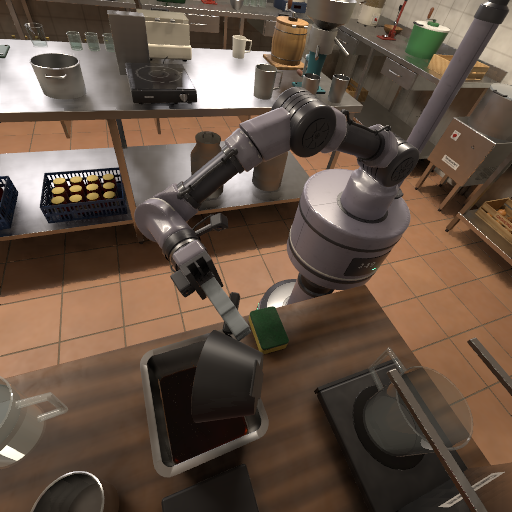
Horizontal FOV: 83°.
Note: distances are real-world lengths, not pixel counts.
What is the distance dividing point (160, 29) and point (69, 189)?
103.2 cm

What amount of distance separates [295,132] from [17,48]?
1.924 metres

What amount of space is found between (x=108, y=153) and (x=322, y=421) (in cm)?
228.8

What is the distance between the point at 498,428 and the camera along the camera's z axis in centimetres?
146.1

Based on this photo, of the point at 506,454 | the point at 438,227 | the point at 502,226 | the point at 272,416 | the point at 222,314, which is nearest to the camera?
the point at 222,314

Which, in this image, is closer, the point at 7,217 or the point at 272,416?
the point at 272,416

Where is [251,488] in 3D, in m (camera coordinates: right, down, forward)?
(-0.007, 0.377, 0.470)

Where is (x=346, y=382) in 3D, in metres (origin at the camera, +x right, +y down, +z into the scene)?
(0.182, 0.255, 0.584)

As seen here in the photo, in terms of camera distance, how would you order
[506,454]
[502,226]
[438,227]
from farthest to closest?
[438,227] → [502,226] → [506,454]

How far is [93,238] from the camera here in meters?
1.903

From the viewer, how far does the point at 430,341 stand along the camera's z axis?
5.695 feet

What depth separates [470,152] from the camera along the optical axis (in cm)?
225.0

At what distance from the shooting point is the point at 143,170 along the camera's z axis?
6.837ft

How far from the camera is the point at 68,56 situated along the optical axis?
1280mm

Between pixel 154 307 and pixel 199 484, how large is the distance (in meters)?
1.275

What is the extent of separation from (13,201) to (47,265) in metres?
0.413

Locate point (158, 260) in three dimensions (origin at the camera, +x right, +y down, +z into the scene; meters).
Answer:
(-0.625, 0.029, 1.858)

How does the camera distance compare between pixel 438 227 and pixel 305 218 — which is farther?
pixel 438 227

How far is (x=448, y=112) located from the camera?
2.857 meters

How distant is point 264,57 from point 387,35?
195.6cm

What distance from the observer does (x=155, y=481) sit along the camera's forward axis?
476 mm

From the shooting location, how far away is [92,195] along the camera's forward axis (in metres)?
1.697

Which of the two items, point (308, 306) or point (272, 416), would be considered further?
point (308, 306)
